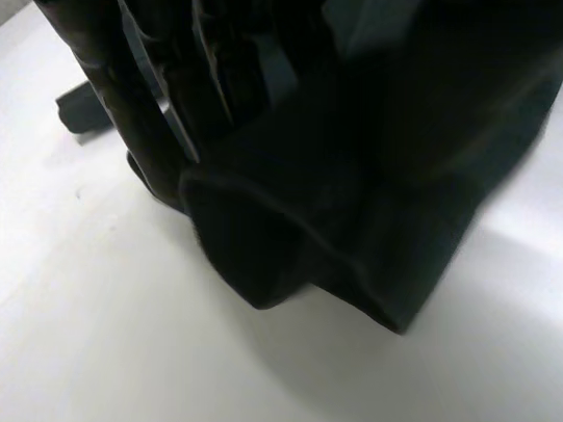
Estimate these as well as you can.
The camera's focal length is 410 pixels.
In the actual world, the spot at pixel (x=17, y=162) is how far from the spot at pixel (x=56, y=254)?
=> Approximately 0.123 metres.
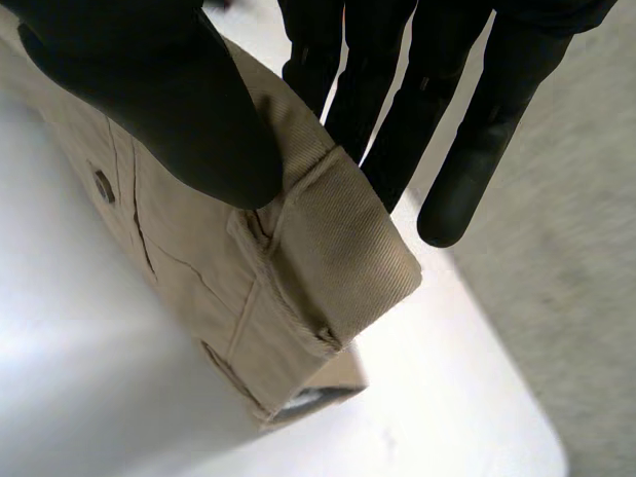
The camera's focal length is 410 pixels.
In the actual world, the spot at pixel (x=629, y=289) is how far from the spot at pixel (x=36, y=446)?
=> Approximately 0.709 metres.
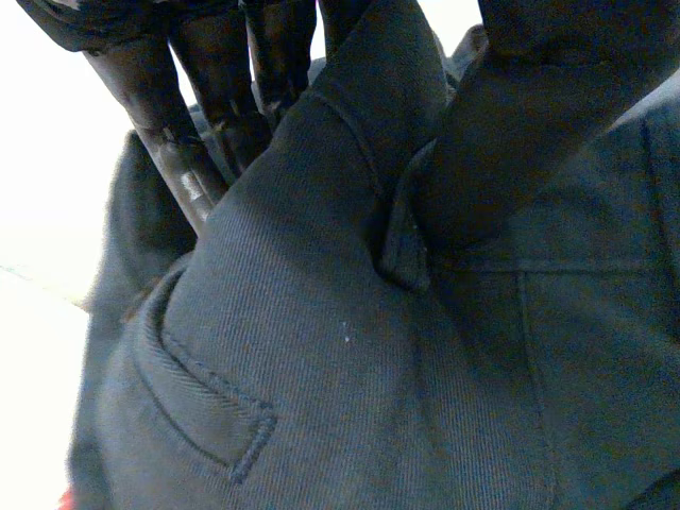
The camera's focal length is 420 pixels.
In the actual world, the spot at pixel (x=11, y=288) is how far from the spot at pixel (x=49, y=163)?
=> Approximately 0.143 metres.
